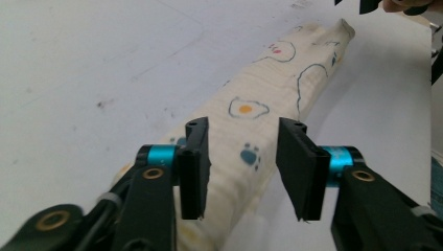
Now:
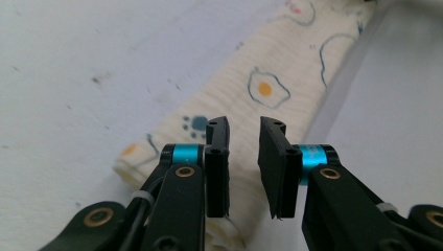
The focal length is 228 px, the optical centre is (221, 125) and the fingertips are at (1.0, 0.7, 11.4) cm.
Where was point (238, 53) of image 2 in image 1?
[224, 88]
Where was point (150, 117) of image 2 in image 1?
[147, 142]
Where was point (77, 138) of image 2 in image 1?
[80, 157]
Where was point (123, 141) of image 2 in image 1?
[121, 162]
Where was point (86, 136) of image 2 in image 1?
[88, 156]
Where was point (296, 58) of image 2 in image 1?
[275, 87]
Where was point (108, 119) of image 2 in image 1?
[109, 141]
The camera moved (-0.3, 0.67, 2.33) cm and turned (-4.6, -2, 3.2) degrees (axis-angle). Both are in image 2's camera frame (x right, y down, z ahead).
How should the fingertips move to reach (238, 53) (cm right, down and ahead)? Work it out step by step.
In image 1: (224, 88)
Lens distortion: small
Corrected for the turn = (224, 88) rotated by (4.6, 2, -3.2) degrees = (229, 69)
Parallax in y = 69 - 53 = 16 px
Pixels from centre = 69 - 125 = -56 px
Depth = (focal length × move down - pixels from centre × move ahead) / parallax = (228 × 0.67 - (-56) × 2.33) / 16 = (152.76 - (-130.48)) / 16 = 283.24 / 16 = 17.7 cm
Right of the camera = (x - centre x) × depth / focal length = (238 - 221) × 17.7 / 228 = 1.3 cm
Down from the camera = (y - centre y) × depth / focal length = (53 - 125) × 17.7 / 228 = -5.6 cm
From the fingertips = (right, down, depth) - fingertips = (1.3, -5.6, 17.7) - (1.0, 0.7, 11.4) = (0.3, -6.3, 6.3) cm
Between the fingers? no
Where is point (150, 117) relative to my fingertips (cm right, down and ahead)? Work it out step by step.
In image 1: (147, 142)
Lens distortion: small
Corrected for the turn = (147, 142) rotated by (4.6, 2, -3.2) degrees = (156, 127)
Parallax in y = 127 - 117 = 10 px
Pixels from centre = 127 - 125 = 2 px
Depth = (focal length × move down - pixels from centre × move ahead) / parallax = (228 × 0.67 - 2 × 2.33) / 10 = (152.76 - 4.66) / 10 = 148.1 / 10 = 14.8 cm
Right of the camera = (x - centre x) × depth / focal length = (150 - 221) × 14.8 / 228 = -4.6 cm
Down from the camera = (y - centre y) × depth / focal length = (117 - 125) × 14.8 / 228 = -0.5 cm
From the fingertips = (right, down, depth) - fingertips = (-4.6, -0.5, 14.8) - (1.0, 0.7, 11.4) = (-5.6, -1.2, 3.4) cm
Between the fingers? no
